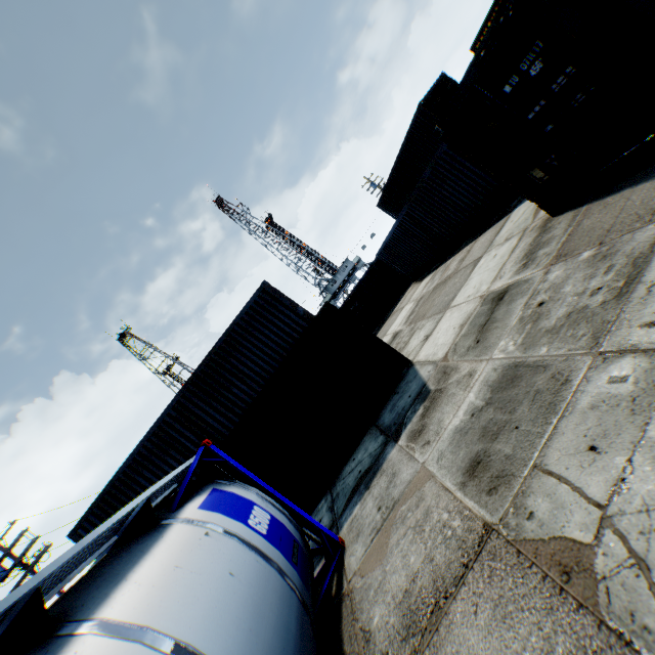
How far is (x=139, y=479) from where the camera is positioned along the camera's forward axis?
12695 millimetres

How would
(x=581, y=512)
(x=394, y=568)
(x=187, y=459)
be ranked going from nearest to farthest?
(x=581, y=512) < (x=394, y=568) < (x=187, y=459)

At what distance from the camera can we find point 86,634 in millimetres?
2240

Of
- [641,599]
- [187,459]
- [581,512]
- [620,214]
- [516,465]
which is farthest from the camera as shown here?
[187,459]

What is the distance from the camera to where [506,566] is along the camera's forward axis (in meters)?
2.70

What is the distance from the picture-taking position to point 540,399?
360 cm

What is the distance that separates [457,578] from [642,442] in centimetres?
197

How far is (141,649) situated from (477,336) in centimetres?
614

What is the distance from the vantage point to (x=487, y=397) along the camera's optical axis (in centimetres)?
458

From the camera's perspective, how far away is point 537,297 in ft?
16.8

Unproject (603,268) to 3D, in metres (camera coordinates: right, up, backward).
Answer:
(3.45, 0.74, -4.10)

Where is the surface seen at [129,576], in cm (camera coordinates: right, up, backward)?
(-173, -218, -286)

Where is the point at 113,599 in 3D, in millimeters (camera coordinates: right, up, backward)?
(-1688, -2139, -2578)

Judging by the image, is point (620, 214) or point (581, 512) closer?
point (581, 512)

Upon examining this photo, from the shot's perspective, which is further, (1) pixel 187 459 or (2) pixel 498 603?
(1) pixel 187 459

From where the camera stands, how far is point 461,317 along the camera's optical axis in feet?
25.9

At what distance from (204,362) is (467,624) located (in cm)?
1238

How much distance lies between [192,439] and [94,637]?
1164cm

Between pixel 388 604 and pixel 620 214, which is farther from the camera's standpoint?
pixel 620 214

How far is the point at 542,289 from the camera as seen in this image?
516cm

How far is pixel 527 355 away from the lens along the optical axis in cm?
436

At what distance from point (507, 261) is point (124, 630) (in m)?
8.44

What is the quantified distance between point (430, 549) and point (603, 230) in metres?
4.85
